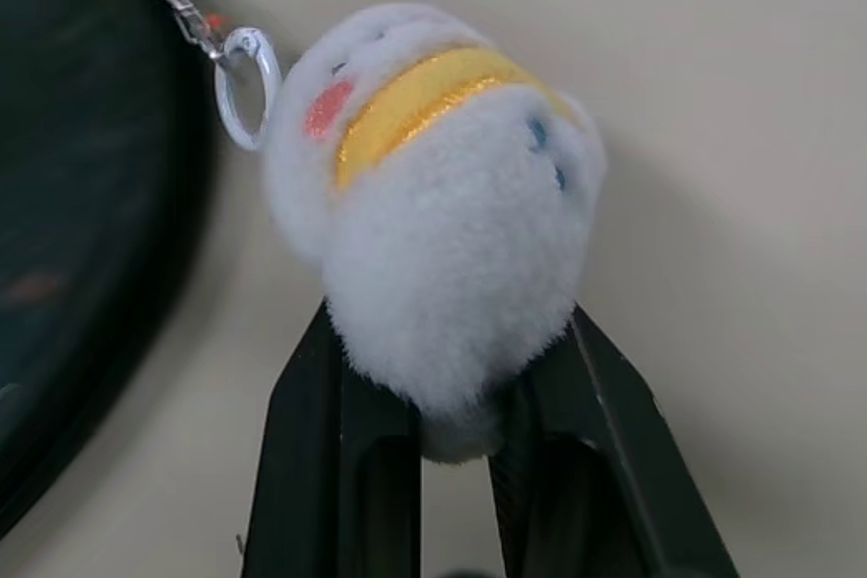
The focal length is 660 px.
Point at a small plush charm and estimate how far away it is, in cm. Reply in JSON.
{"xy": [432, 175], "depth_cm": 6.5}
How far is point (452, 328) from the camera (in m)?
0.064
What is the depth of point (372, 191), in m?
0.068
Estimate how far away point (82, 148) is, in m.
0.131
